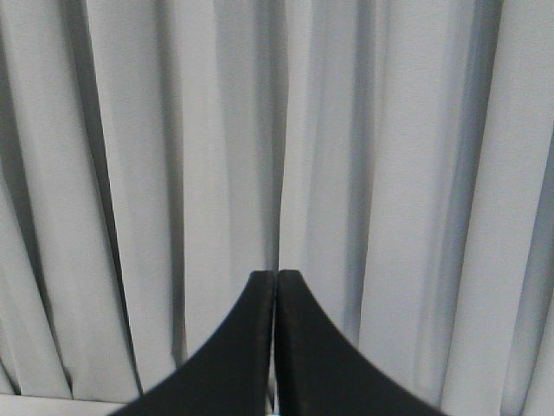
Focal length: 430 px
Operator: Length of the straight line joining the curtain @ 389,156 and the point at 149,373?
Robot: 480 millimeters
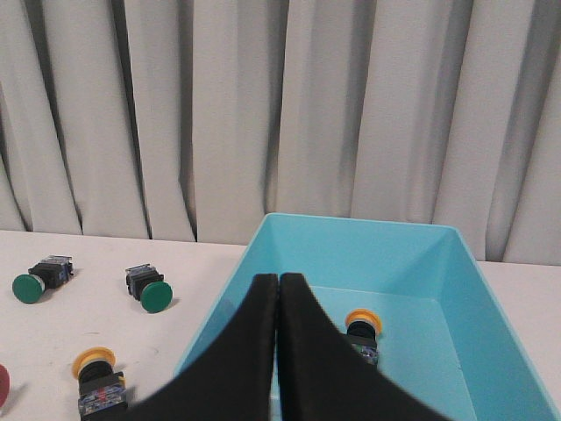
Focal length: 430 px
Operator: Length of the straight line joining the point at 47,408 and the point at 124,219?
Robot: 370 millimeters
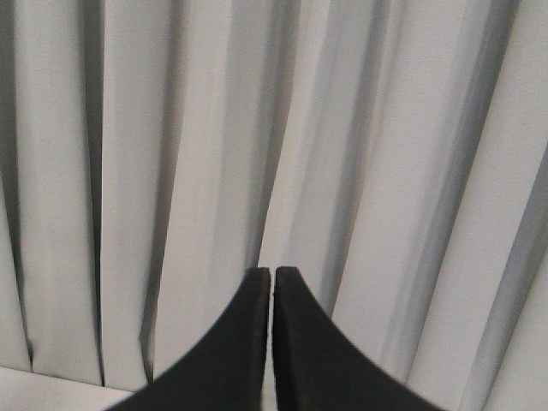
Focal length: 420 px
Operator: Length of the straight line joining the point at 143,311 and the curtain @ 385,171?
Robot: 394 millimeters
